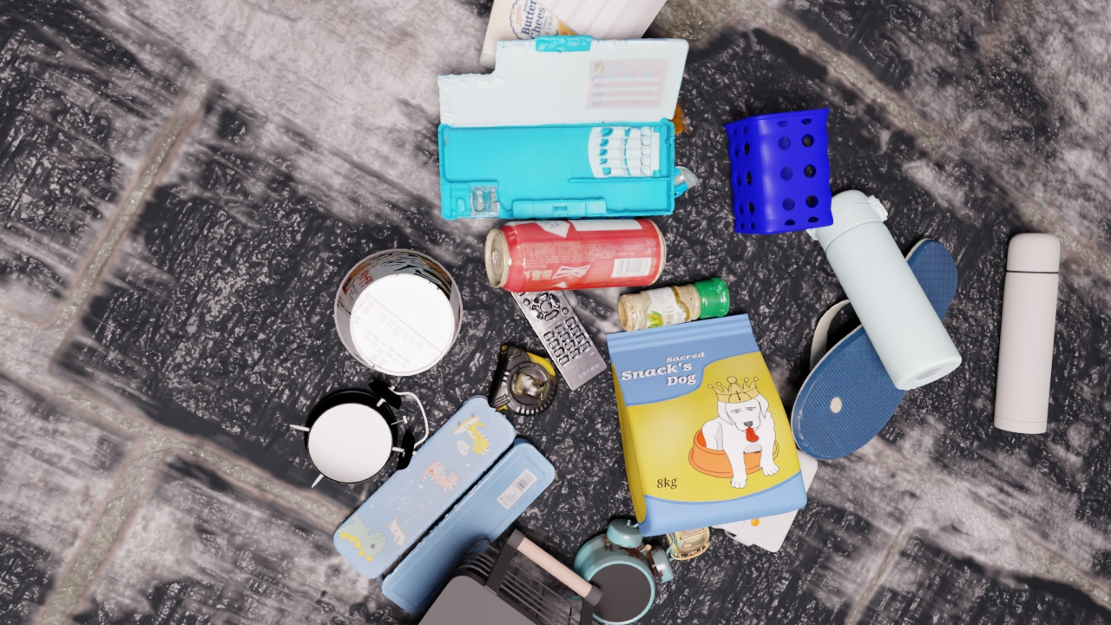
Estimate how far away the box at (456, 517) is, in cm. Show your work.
Edges: (360, 575), (512, 425)
Actual size parallel to the image plane ≈ 21.3 cm
Apparent size = √((512 - 360)² + (575 - 425)²) = 214 px
Focal length ≈ 800 px
Distance = focal length × actual size / apparent size = 800 × 21.3 / 214 = 79.6 cm
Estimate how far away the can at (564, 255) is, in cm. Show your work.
Edges: (484, 257), (666, 251)
Actual size parallel to the image plane ≈ 17.5 cm
Apparent size = √((666 - 484)² + (257 - 251)²) = 182 px
Distance = focal length × actual size / apparent size = 800 × 17.5 / 182 = 76.9 cm
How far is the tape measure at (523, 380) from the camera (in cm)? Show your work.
Edges: (533, 353), (517, 414)
Actual size parallel to the image plane ≈ 6.3 cm
Apparent size = √((533 - 517)² + (414 - 353)²) = 63 px
Distance = focal length × actual size / apparent size = 800 × 6.3 / 63 = 80.0 cm
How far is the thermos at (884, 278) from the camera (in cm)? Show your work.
Edges: (833, 196), (936, 380)
Actual size parallel to the image plane ≈ 21.2 cm
Apparent size = √((936 - 833)² + (380 - 196)²) = 211 px
Distance = focal length × actual size / apparent size = 800 × 21.2 / 211 = 80.4 cm
